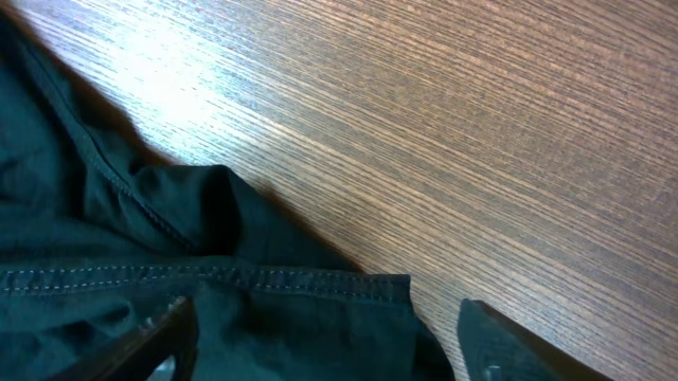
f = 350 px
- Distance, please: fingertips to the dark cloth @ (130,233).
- 0.098 metres
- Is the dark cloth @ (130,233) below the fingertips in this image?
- no
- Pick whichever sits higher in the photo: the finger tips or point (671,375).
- the finger tips
